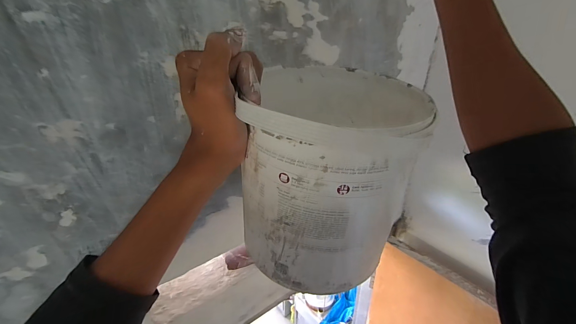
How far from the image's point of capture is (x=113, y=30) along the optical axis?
0.26 meters

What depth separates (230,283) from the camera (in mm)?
476

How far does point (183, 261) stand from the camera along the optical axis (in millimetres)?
386

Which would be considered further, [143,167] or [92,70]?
[143,167]

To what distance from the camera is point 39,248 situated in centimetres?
28.5

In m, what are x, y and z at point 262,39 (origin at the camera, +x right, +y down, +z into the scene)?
(-0.033, -0.160, 0.354)

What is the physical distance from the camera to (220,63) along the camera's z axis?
0.610ft

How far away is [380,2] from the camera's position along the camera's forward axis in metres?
0.46

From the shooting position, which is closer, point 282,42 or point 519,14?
point 282,42

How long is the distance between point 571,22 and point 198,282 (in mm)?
750

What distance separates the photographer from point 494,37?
0.857 feet

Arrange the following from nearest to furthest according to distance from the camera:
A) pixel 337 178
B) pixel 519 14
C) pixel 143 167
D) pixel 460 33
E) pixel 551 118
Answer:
1. pixel 337 178
2. pixel 551 118
3. pixel 460 33
4. pixel 143 167
5. pixel 519 14

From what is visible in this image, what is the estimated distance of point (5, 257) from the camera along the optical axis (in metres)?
0.27

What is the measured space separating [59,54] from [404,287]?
34.52 inches

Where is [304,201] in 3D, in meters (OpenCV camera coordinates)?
(0.014, 0.032, 0.222)

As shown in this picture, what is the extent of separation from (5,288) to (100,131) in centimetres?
18.8

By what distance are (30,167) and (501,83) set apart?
45.9 centimetres

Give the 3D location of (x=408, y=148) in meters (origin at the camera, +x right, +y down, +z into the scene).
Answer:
(0.093, -0.011, 0.209)

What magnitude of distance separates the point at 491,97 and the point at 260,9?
27.7 cm

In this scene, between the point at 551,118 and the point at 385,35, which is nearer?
the point at 551,118

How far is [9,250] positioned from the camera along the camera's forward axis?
10.67 inches

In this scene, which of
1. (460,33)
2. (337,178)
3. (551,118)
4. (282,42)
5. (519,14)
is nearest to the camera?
(337,178)

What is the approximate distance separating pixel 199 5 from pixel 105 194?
0.24 meters
